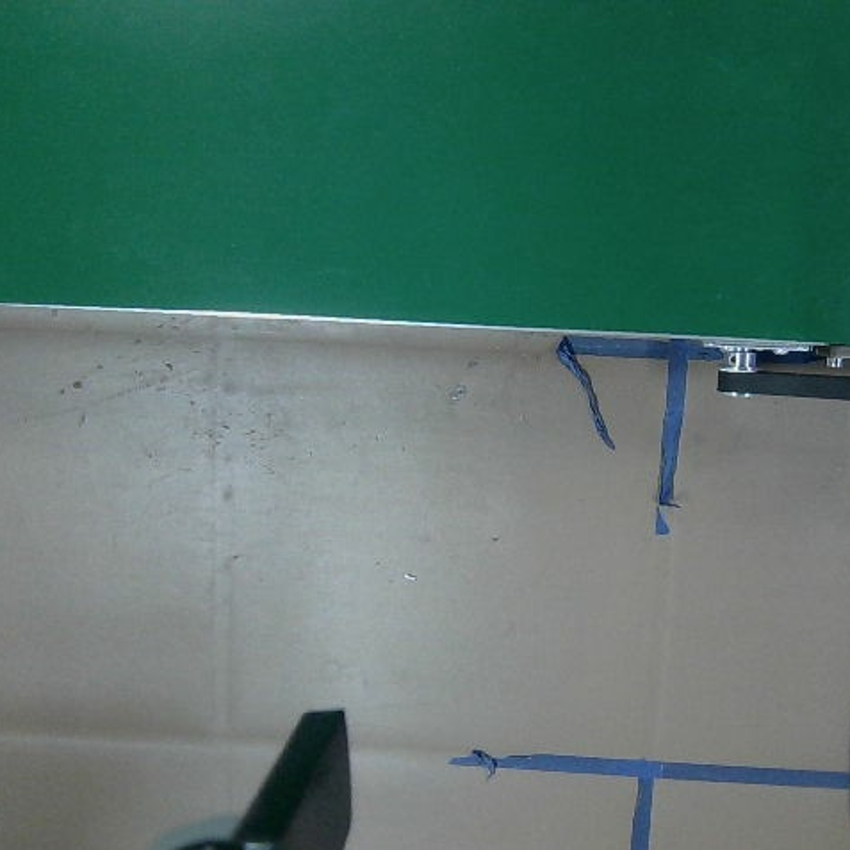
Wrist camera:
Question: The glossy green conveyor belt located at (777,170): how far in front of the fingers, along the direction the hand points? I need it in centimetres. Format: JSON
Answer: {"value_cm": 22.4}

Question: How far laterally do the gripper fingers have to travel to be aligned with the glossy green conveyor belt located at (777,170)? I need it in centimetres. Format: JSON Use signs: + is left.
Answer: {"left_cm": -9.5}

